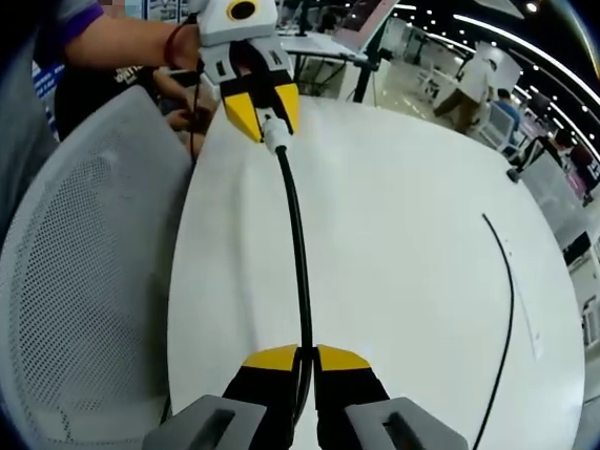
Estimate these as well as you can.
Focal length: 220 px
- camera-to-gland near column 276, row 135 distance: 6.4 inches
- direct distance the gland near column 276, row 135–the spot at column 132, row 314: 8.6 inches
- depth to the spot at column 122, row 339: 5.5 inches
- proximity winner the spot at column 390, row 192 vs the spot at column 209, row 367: The spot at column 209, row 367
